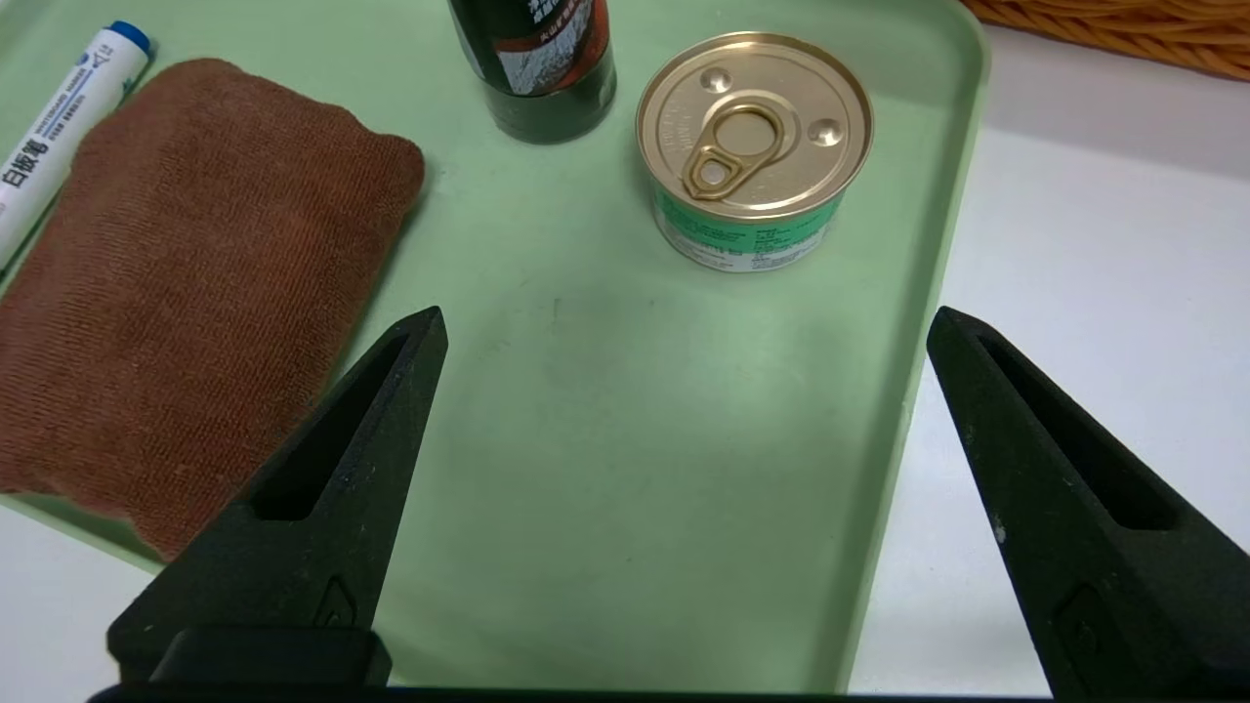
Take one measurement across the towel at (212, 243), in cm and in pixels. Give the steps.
True size: about 12.3 cm
Endpoints: (84, 508), (287, 89)
Size in pixels = sqrt((287 - 84)^2 + (508 - 89)^2) = 466 px
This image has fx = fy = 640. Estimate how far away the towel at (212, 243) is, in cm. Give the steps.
Distance from the camera = focal length * true size / size in pixels = 640 * 12.3 / 466 = 16.9 cm
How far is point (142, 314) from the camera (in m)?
0.155
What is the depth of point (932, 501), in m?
0.177
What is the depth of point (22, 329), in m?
0.154
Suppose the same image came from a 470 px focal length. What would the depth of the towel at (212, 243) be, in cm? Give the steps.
Distance from the camera = focal length * true size / size in pixels = 470 * 12.3 / 466 = 12.4 cm
